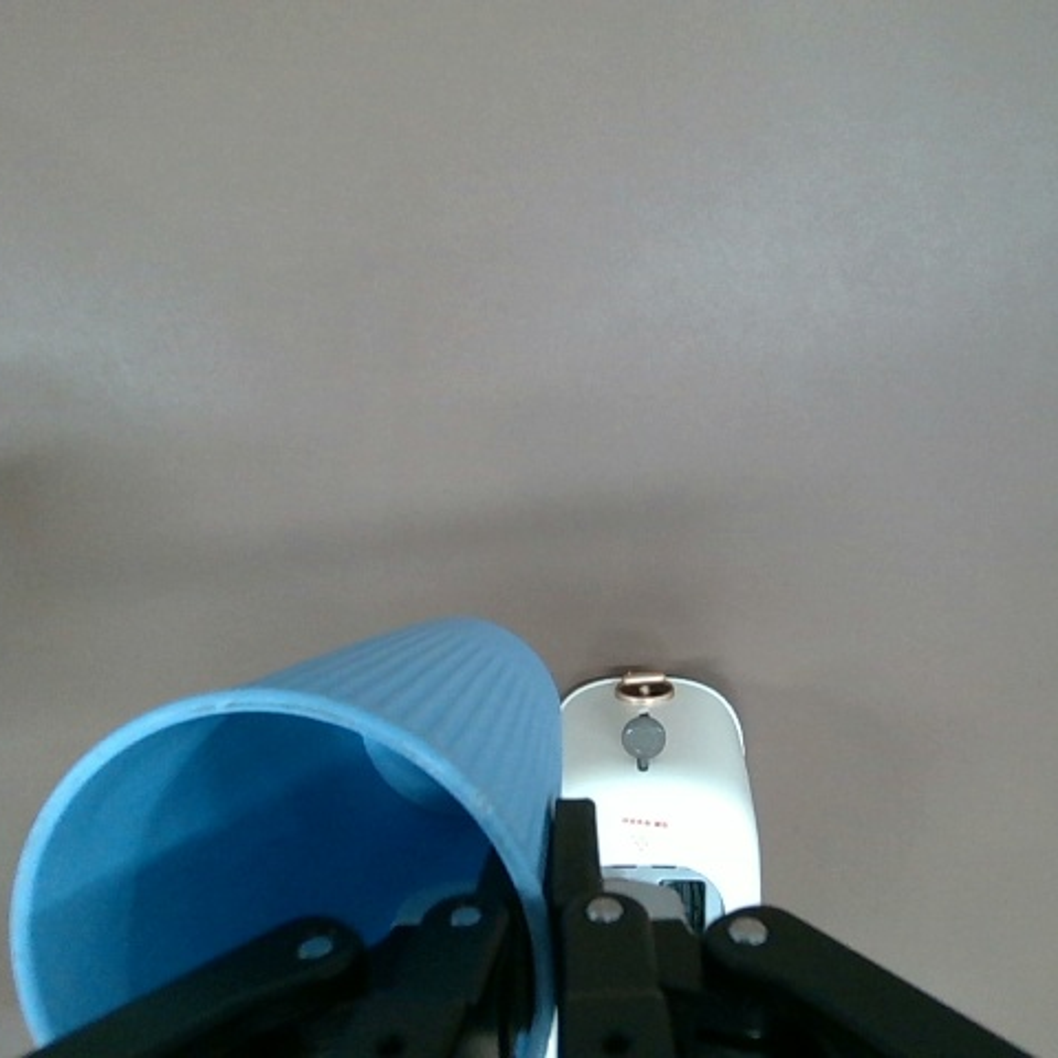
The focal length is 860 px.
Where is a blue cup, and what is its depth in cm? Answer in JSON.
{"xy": [349, 787], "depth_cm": 21.3}
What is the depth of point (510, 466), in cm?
58.8
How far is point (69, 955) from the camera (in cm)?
13.7
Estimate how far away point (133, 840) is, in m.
0.152
